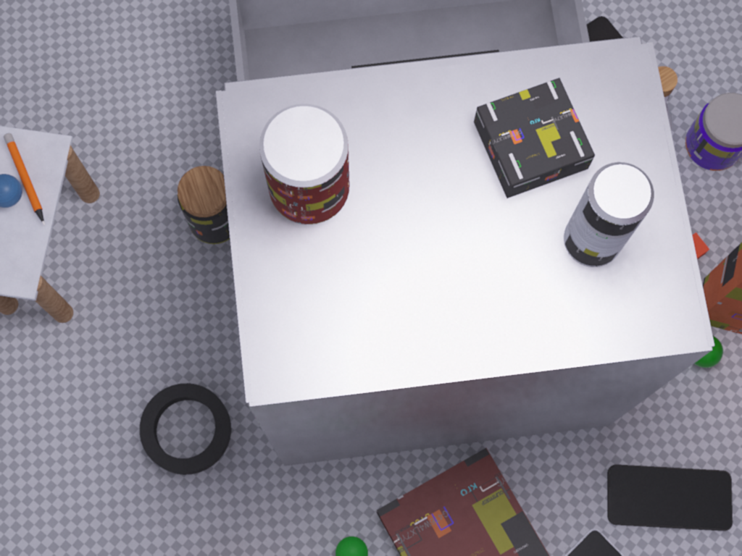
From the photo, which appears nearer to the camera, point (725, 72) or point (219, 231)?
point (219, 231)

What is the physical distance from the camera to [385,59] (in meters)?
1.467

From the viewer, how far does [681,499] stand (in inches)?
58.29

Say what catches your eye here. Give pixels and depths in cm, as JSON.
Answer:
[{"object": "jar", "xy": [205, 204], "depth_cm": 145.7}]

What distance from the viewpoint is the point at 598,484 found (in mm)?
1493

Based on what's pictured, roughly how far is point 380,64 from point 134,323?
20.92 inches

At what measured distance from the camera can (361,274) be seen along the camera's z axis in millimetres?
1080

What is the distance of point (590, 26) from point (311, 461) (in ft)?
2.305

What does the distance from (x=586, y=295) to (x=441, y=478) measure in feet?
1.510

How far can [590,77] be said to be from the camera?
113.2 cm

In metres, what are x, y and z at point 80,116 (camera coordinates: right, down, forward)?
(-0.391, -0.217, 1.619)

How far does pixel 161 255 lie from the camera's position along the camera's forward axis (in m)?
1.568

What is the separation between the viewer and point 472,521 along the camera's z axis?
1.447 m

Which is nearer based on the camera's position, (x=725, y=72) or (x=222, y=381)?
(x=222, y=381)

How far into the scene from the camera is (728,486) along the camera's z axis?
1.485 metres

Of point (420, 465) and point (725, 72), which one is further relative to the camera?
point (725, 72)

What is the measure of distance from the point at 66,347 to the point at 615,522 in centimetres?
72.3

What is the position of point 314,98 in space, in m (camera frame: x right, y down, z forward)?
(-0.053, -0.168, 1.125)
